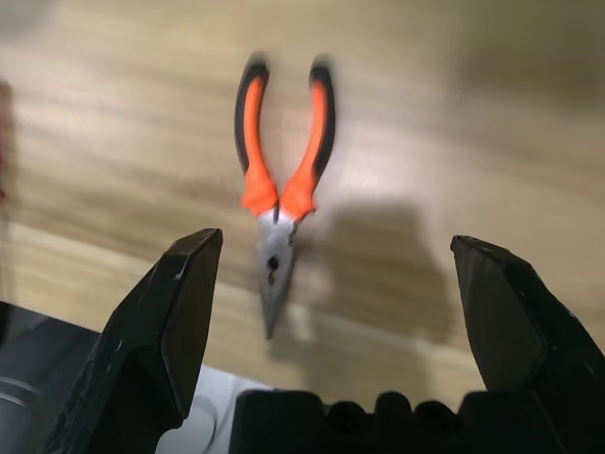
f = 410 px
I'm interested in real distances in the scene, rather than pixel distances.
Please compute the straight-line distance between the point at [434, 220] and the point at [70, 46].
27.3 cm
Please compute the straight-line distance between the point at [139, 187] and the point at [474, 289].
22.6 cm
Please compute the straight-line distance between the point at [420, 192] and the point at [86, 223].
22.0 cm
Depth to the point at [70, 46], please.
28.3 cm
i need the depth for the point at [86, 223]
27.6 cm
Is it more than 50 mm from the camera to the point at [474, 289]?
yes
